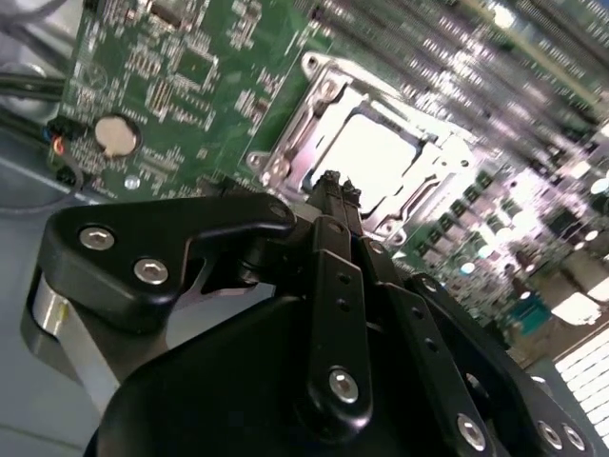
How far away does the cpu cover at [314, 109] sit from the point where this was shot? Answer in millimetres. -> 179 mm, roughly.
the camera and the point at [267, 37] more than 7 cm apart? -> yes
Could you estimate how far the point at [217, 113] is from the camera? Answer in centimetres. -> It's 18.5 cm away.
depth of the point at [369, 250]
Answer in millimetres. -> Approximately 119 mm.
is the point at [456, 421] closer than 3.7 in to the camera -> yes
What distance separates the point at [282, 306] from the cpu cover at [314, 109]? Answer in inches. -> Looks like 4.7 in.
